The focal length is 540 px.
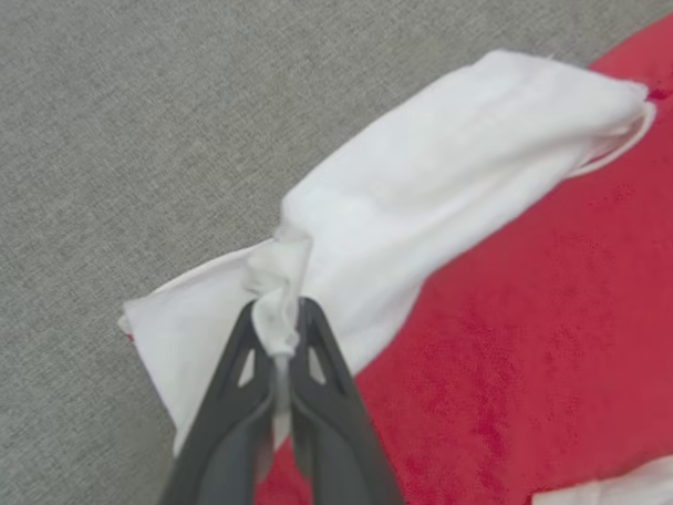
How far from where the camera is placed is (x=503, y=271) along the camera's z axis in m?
0.183

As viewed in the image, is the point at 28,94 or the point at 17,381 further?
the point at 28,94

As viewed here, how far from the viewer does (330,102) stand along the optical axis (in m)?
0.194

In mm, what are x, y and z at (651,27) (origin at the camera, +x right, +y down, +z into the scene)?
(111, -80, 210)

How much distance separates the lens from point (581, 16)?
0.691ft

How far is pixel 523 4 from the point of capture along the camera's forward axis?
210mm

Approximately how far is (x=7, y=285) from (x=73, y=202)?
3.6cm

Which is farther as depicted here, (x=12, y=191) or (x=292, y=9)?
(x=292, y=9)

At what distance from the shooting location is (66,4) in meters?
0.200

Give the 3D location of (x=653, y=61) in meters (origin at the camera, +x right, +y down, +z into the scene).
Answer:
(0.110, -0.067, 0.205)

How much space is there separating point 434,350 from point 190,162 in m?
0.102

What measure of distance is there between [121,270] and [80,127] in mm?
56

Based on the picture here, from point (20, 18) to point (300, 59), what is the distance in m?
0.112

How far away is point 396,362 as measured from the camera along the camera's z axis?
172 millimetres

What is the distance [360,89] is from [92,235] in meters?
0.106

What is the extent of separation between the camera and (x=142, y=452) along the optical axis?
0.159 meters

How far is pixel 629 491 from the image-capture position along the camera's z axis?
6.61 inches

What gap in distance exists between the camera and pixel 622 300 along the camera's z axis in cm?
18.4

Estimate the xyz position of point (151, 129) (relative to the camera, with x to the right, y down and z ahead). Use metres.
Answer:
(-0.066, -0.044, 0.186)

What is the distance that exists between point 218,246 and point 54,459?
0.086 m

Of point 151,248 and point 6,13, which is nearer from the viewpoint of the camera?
point 151,248
